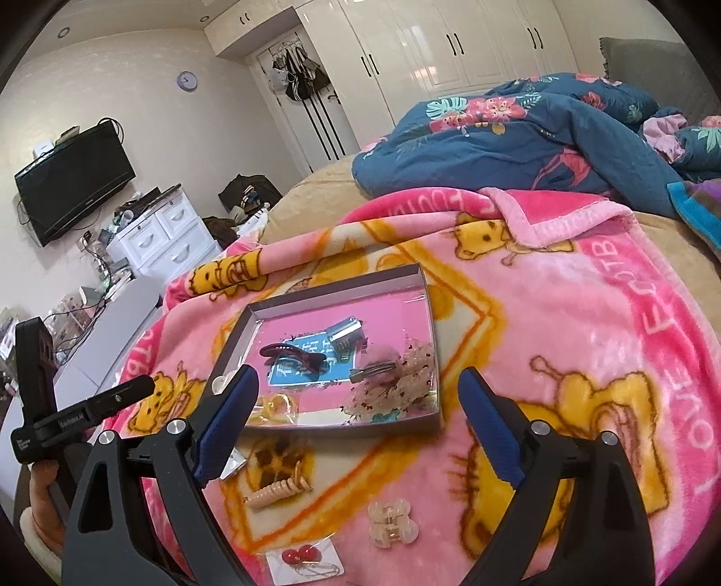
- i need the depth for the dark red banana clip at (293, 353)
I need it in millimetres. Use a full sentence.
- The dark red banana clip at (293, 353) is at a depth of 346mm.
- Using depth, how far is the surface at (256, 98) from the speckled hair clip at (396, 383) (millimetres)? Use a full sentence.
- Measured point to point, the surface at (256, 98) and the speckled hair clip at (396, 383) are 3529mm apart.
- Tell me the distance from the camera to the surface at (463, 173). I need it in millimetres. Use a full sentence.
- Seen from the camera, the surface at (463, 173) lies at a depth of 463mm.
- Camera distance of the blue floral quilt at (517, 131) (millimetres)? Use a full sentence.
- From the viewpoint of this photo, the blue floral quilt at (517, 131) is 398mm away.
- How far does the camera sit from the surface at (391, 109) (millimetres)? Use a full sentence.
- Looking through the camera, the surface at (391, 109) is about 2110mm away.
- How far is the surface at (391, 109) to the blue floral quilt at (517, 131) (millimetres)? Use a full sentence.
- The vector from the surface at (391, 109) to the blue floral quilt at (517, 131) has a length of 2208mm.
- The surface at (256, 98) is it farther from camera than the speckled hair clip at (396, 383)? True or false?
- true
